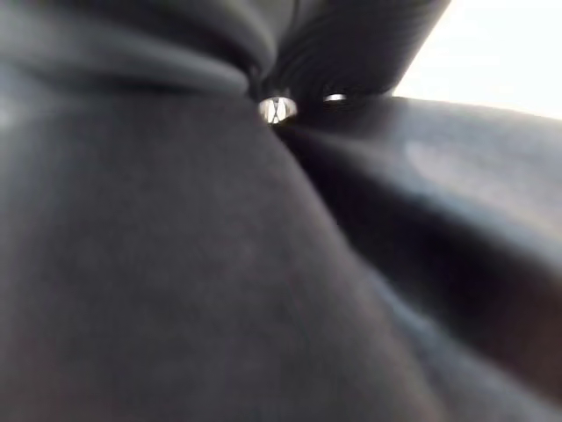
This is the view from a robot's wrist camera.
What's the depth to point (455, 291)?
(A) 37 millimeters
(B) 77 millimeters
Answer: B
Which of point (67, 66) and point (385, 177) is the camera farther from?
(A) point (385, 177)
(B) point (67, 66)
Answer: A
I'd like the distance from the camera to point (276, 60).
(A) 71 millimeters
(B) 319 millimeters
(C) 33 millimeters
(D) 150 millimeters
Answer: A
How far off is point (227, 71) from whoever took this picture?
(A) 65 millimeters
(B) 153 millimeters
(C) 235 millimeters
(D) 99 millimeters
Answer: A
